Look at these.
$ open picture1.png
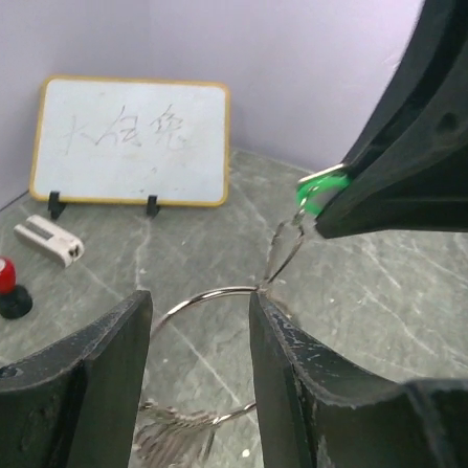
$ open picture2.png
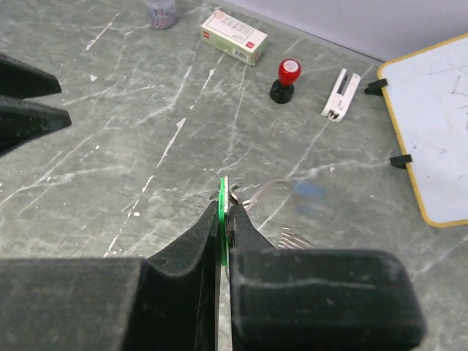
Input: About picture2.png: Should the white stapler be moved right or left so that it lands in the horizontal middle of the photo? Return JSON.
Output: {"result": "left"}
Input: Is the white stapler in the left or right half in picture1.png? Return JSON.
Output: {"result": "left"}
